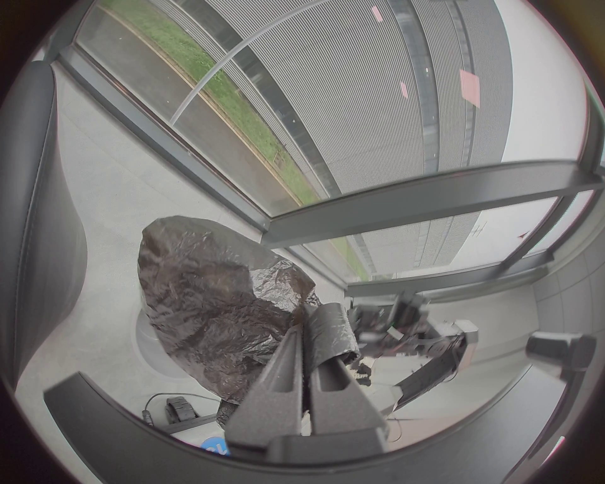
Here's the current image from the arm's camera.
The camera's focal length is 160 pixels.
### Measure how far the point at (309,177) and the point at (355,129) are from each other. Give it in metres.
Straight line: 0.260 m.

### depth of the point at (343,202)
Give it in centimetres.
Its depth is about 69.1 cm.

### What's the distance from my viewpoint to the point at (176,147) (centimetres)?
Estimated at 45.9 cm.

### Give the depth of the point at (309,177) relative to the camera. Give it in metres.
Close to 0.635 m.

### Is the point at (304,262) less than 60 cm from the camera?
No.

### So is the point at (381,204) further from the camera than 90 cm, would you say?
No.

